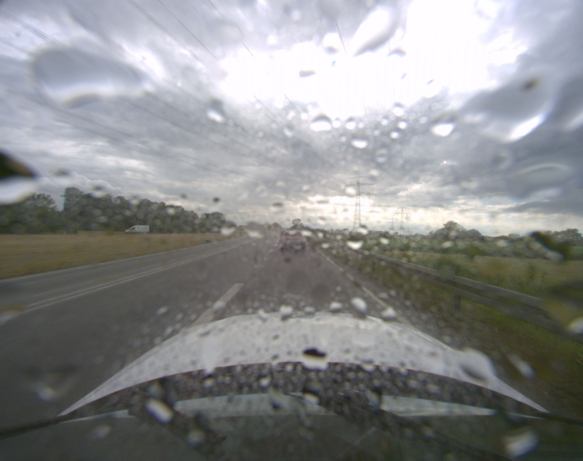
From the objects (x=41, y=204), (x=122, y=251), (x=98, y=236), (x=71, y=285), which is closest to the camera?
(x=71, y=285)

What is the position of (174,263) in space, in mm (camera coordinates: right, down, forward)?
(-5897, 1663, 10599)

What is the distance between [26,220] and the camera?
55855 millimetres

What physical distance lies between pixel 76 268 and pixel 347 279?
11528 mm

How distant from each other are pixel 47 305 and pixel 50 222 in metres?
83.9

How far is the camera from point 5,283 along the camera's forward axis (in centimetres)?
700

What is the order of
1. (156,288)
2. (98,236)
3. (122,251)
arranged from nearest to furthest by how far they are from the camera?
(156,288) → (122,251) → (98,236)

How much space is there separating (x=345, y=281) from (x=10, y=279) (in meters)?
11.7

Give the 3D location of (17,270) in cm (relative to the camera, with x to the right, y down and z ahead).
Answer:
(-1235, 181, 968)

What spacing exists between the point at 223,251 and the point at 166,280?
9865 millimetres

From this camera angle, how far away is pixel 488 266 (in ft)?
74.0

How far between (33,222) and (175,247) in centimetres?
6570

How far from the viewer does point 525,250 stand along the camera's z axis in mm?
43177

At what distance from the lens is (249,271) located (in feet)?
26.5

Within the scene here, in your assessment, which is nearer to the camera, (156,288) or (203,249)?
(156,288)

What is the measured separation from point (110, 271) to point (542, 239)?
64.4m

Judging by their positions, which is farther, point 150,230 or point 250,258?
point 150,230

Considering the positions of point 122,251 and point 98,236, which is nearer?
point 122,251

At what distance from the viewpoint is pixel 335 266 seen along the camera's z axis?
9.04m

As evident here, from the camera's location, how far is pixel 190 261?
11407 mm

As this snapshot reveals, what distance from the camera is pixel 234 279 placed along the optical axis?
22.8ft

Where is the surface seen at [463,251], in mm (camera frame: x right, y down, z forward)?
(37426, 4884, 48614)

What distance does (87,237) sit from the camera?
137 ft
